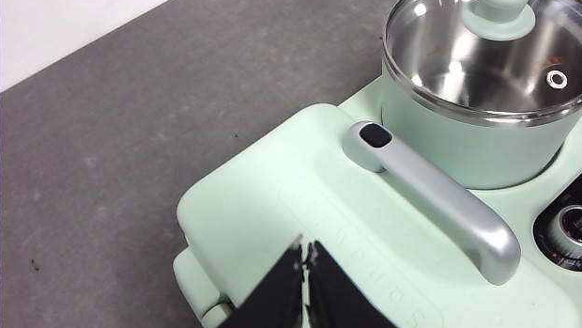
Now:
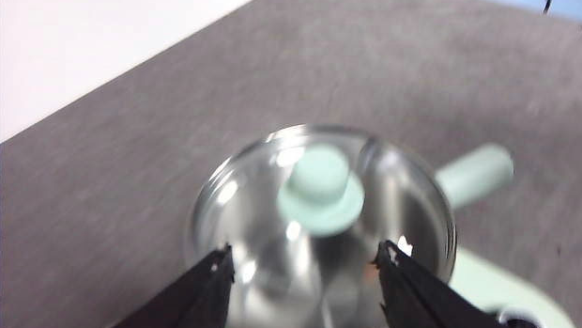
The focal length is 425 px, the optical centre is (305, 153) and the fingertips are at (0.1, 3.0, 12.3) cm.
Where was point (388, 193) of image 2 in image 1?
[544, 35]
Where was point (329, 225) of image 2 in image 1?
[501, 35]
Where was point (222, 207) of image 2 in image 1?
[405, 27]
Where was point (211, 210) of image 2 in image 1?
[398, 25]
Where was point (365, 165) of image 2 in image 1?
[532, 5]
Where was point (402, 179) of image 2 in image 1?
[565, 18]
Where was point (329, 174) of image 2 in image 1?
out of view
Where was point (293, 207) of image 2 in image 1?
[473, 21]
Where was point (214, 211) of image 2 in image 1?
[399, 28]
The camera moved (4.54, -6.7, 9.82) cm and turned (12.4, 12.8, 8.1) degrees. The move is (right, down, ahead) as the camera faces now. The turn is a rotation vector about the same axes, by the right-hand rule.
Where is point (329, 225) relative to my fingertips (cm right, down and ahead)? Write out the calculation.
In image 1: (501, 35)
Lens distortion: small
With the camera's turn undone = (501, 35) rotated by (-12.4, -12.8, -8.1) degrees = (380, 117)
Parallax in y = 117 - 225 = -108 px
Pixels from centre = 117 - 153 = -36 px
Depth = (focal length * move down - pixels from centre * move ahead) / parallax = (425 * (-6.7) - (-36) * 9.82) / (-108) = (-2847.5 - (-353.52)) / (-108) = -2493.98 / (-108) = 23.1 cm
Right of the camera = (x - centre x) * depth / focal length = (329 - 305) * 23.1 / 425 = 1.3 cm
Down from the camera = (y - centre y) * depth / focal length = (225 - 153) * 23.1 / 425 = 3.9 cm
Offset = (right, down, depth) - fingertips = (1.3, 3.9, 23.1) - (0.1, 3.0, 12.3) = (1.2, 0.9, 10.8) cm
Between the fingers? no
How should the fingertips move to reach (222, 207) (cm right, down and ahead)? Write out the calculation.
In image 1: (405, 27)
Lens distortion: small
With the camera's turn undone = (405, 27) rotated by (-12.4, -12.8, -8.1) degrees = (295, 119)
Parallax in y = 119 - 207 = -88 px
Pixels from centre = 119 - 153 = -34 px
Depth = (focal length * move down - pixels from centre * move ahead) / parallax = (425 * (-6.7) - (-34) * 9.82) / (-88) = (-2847.5 - (-333.88)) / (-88) = -2513.62 / (-88) = 28.6 cm
Right of the camera = (x - centre x) * depth / focal length = (222 - 305) * 28.6 / 425 = -5.6 cm
Down from the camera = (y - centre y) * depth / focal length = (207 - 153) * 28.6 / 425 = 3.6 cm
Offset = (right, down, depth) - fingertips = (-5.6, 3.6, 28.6) - (0.1, 3.0, 12.3) = (-5.7, 0.6, 16.3) cm
Between the fingers? no
